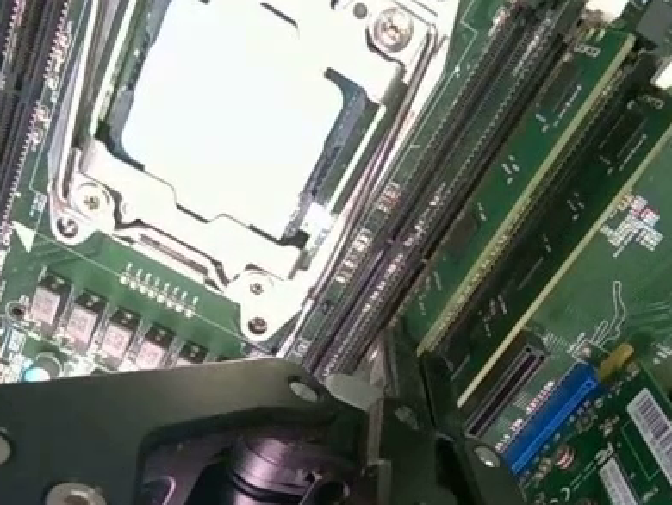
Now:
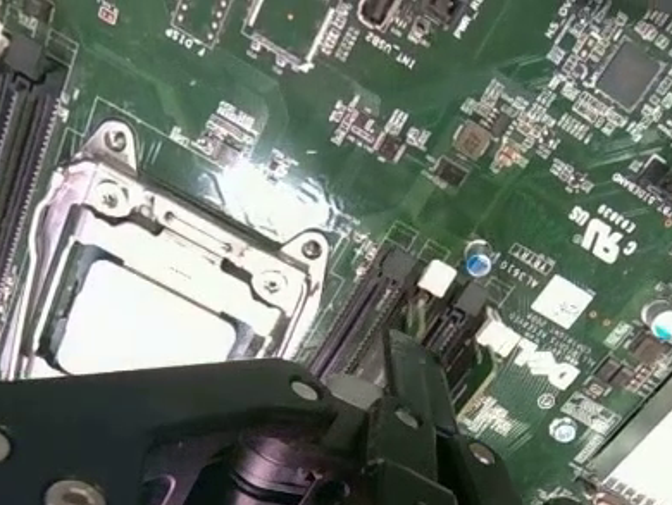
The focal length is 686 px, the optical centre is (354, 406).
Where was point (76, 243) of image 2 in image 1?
out of view
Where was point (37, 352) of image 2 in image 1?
[95, 137]
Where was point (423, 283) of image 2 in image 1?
[594, 0]
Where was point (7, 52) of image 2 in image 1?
out of view
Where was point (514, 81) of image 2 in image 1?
out of view
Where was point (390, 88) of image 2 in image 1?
out of view
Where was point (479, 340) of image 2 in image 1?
[659, 82]
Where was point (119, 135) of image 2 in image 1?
out of view
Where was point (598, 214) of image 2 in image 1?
out of view
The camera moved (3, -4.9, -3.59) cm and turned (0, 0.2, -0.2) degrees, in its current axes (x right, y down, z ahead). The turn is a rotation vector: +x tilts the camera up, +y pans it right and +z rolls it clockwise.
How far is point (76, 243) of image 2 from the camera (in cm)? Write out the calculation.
In image 1: out of view, so can't triangulate
Depth ≈ 18.1 cm
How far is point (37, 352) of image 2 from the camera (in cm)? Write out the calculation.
In image 1: (95, 137)
Lens distortion: small
Without the rotation = (95, 137) rotated by (0, -0.2, 0.2) degrees = (93, 136)
Shift in y = 136 − 352 = -216 px
Pixels from centre = 136 − 406 = -270 px
Depth = (focal length × move down − pixels from centre × move ahead) / shift = (686 × (-4.9) − (-270) × (-3.59)) / (-216) = (-3361.4 − 969.3) / (-216) = -4330.7 / (-216) = 20.0 cm
